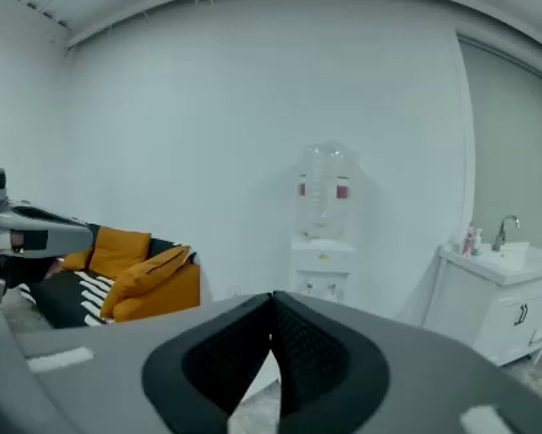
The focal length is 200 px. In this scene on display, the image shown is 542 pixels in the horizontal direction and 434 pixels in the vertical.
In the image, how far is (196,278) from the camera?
144.5cm

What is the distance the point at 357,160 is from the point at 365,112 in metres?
0.437

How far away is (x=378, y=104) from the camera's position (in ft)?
3.629

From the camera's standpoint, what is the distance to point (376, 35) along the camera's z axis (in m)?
1.018

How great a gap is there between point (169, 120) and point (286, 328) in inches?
66.21

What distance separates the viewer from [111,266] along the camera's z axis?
1.375m

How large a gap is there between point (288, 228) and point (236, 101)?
0.946 metres

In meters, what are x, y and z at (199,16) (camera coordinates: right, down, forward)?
(-0.650, -1.730, 1.211)

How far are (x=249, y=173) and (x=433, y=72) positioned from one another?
1.558 m

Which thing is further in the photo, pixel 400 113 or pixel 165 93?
pixel 165 93

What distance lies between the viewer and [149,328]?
0.221 feet

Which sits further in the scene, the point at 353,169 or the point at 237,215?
the point at 237,215

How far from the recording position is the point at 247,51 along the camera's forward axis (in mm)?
1191

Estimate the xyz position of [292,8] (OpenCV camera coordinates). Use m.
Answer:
(0.160, -1.600, 1.079)

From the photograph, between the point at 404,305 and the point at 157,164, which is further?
the point at 157,164

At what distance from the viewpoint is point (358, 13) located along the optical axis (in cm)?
100.4

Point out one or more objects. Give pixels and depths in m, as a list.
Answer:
- dispenser [326, 226]: 1.006 m

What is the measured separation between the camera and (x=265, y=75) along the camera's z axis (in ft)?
3.929
